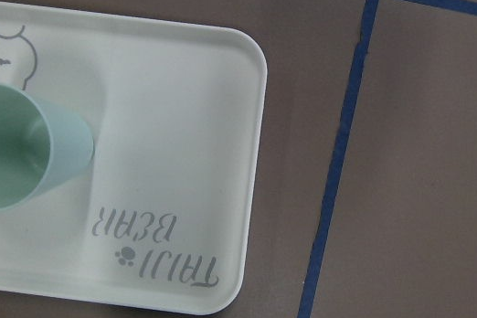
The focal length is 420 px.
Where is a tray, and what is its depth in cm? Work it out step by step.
Location: (146, 230)
Edge pixels: (91, 301), (124, 17)
Apparent span = √((124 − 91)² + (301 − 17)²) = 286 px
Physical span ≈ 22.7 cm
Distance = focal length × physical span ÷ apparent span = 420 × 22.7 ÷ 286 = 33.3 cm
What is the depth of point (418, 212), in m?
0.339
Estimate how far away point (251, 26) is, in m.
0.334
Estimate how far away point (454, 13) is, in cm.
33.3
